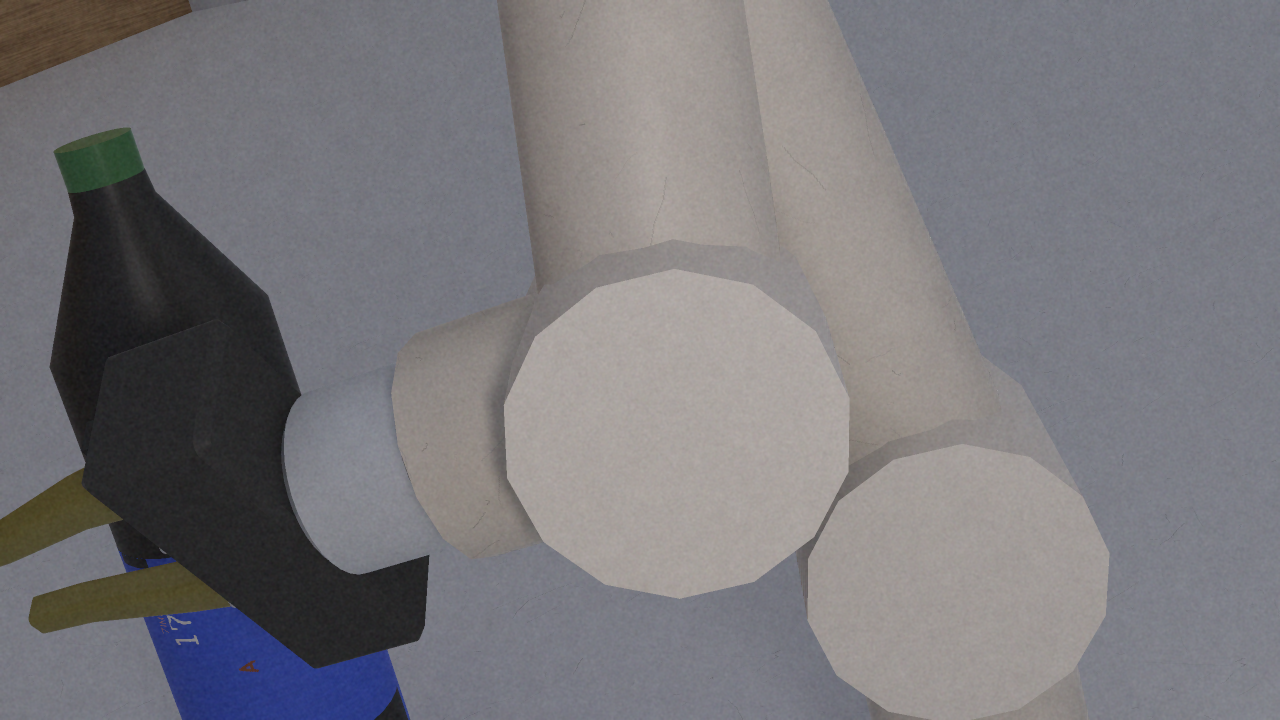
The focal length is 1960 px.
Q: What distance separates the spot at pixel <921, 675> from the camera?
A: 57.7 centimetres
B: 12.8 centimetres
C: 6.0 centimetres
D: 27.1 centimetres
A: A: 57.7 centimetres
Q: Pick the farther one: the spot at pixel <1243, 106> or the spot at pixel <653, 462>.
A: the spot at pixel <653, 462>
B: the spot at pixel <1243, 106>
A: B: the spot at pixel <1243, 106>
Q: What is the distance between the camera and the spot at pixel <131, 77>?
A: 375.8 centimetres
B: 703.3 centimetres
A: A: 375.8 centimetres
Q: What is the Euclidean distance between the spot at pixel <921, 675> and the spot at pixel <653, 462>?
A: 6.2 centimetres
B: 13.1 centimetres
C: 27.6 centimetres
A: B: 13.1 centimetres
